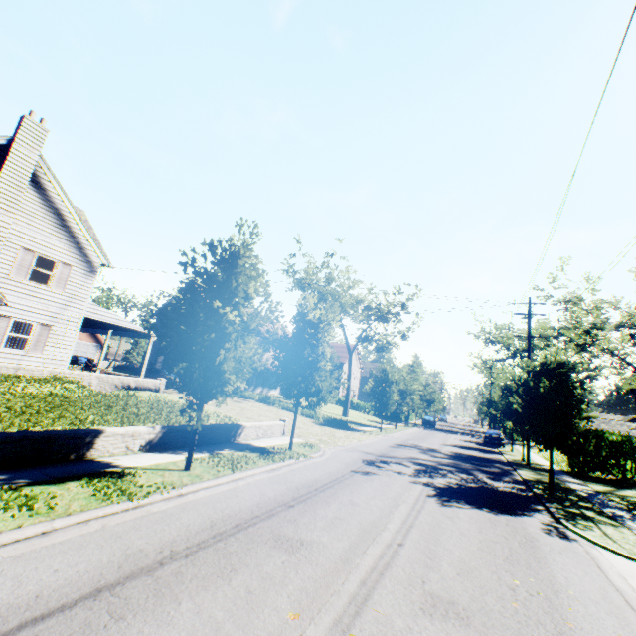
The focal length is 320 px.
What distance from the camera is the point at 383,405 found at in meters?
29.6

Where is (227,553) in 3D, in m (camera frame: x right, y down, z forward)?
(-1.54, 3.97, 5.38)

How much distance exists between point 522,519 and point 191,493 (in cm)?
982

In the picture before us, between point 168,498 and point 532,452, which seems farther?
point 532,452

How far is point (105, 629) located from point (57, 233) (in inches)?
787

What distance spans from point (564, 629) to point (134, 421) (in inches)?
627

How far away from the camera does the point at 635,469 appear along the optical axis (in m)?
20.7

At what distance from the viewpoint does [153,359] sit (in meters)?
36.7

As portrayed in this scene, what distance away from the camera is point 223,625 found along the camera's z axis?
12.5 feet

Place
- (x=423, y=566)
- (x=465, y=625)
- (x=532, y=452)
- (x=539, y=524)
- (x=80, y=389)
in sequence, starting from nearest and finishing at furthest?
(x=465, y=625), (x=423, y=566), (x=539, y=524), (x=80, y=389), (x=532, y=452)

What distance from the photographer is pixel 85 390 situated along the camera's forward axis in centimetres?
1800

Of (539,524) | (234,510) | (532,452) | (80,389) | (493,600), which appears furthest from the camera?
(532,452)

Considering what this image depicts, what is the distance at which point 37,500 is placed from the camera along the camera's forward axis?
5844 millimetres

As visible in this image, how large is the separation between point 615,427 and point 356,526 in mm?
68709

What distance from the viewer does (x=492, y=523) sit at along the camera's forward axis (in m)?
8.98

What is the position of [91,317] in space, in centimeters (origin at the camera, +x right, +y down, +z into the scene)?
(-1361, -3, 1914)

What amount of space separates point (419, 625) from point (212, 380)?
661cm

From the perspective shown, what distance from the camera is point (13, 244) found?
15.8 metres

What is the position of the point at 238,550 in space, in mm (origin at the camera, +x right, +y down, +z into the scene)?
(-1389, 4030, 5523)

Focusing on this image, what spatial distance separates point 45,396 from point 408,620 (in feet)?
58.0

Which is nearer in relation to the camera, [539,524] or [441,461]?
[539,524]

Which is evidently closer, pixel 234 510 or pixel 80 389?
pixel 234 510

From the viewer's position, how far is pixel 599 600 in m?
5.69
